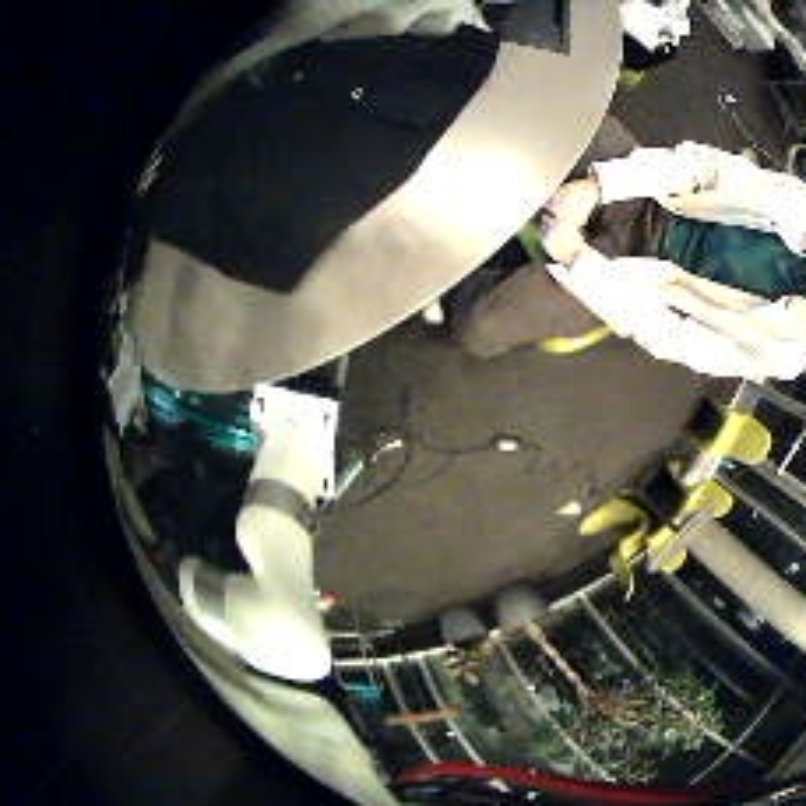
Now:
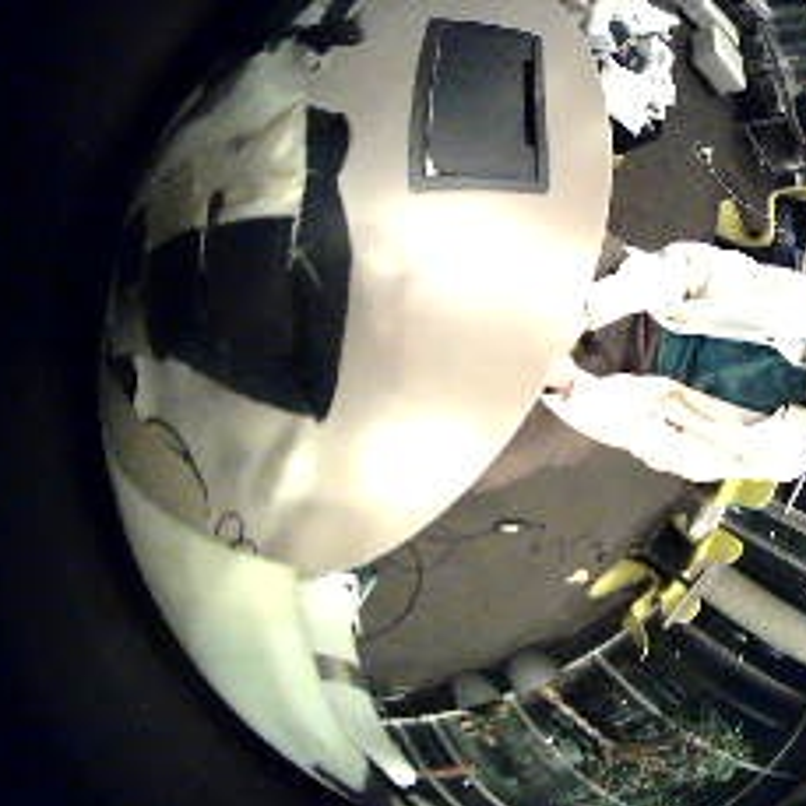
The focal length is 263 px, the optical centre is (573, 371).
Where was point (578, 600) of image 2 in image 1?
[569, 535]
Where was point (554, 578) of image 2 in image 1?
[547, 508]
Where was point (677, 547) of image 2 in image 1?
[668, 491]
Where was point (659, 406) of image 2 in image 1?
[665, 293]
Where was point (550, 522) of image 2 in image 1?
[547, 446]
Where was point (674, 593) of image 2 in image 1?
[661, 538]
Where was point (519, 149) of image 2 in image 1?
[547, 26]
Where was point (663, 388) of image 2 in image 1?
[669, 274]
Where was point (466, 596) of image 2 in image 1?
[460, 517]
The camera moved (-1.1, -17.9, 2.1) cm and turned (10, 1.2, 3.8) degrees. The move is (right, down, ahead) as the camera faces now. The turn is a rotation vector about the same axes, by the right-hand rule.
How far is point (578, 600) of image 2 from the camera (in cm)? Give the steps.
In image 1: (569, 535)
Lens distortion: too large to triangulate
Estimated depth ≈ 194.1 cm
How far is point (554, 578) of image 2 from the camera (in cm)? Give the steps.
In image 1: (547, 508)
Lens distortion: too large to triangulate
Estimated depth ≈ 163.5 cm
